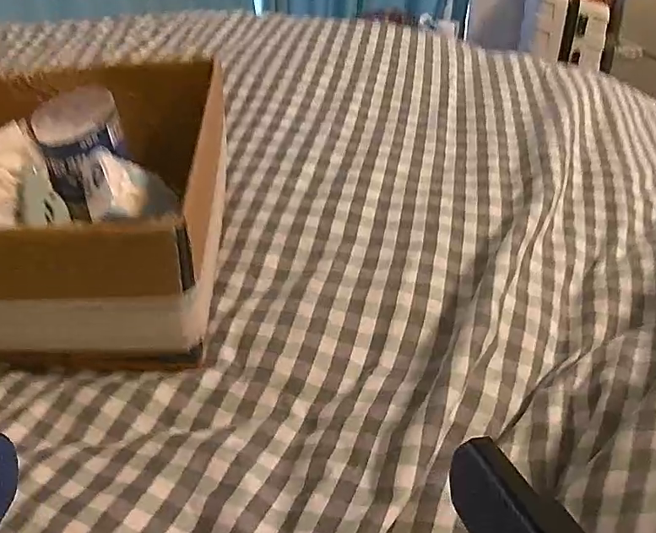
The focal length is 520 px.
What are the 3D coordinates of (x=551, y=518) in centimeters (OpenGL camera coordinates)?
(4.2, -4.3, -7.9)

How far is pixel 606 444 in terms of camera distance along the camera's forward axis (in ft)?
0.659

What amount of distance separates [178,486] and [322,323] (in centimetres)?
12.6

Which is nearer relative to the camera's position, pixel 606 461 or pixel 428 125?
pixel 606 461

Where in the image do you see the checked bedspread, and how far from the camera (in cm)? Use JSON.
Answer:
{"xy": [406, 269], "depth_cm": 33.2}

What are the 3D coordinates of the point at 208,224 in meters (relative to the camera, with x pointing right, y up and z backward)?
(-0.062, 0.022, -0.269)

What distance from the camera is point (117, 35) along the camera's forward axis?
617 mm

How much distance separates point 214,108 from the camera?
0.296m

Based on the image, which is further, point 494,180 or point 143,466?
point 494,180

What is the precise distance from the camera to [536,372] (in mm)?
278

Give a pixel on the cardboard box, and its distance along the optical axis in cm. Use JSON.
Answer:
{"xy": [35, 260], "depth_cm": 20.6}

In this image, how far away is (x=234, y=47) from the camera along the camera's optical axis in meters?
0.548

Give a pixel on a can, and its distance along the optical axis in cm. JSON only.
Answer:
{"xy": [77, 142], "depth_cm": 29.8}

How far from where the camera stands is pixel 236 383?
0.902ft

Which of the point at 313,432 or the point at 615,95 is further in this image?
the point at 615,95

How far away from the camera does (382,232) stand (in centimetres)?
35.7

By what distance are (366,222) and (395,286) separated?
0.064m

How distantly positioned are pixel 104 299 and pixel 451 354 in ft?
0.578

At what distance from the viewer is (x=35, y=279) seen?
213 mm

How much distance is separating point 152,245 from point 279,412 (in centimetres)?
11.4
